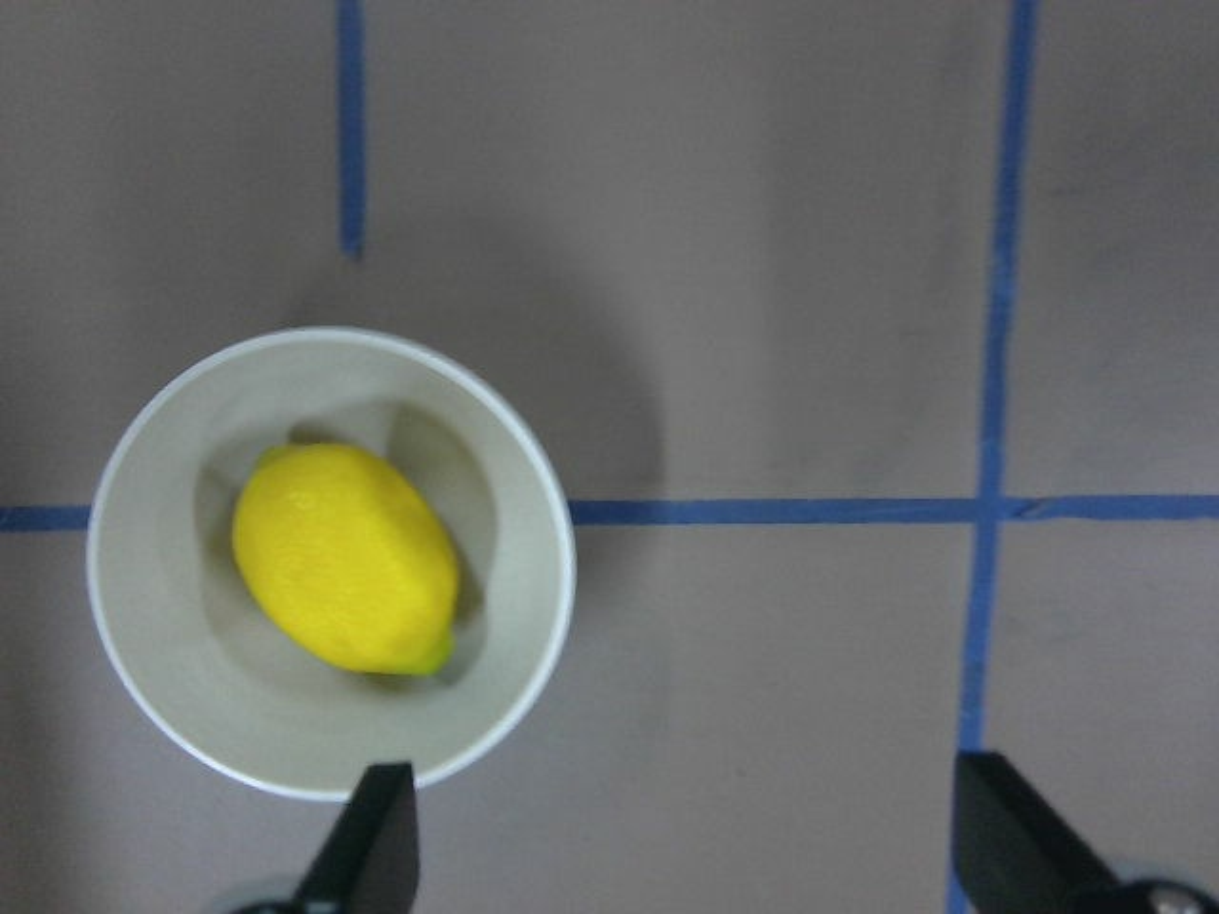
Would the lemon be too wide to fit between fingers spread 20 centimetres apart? No
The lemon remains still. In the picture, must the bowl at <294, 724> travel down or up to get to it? Up
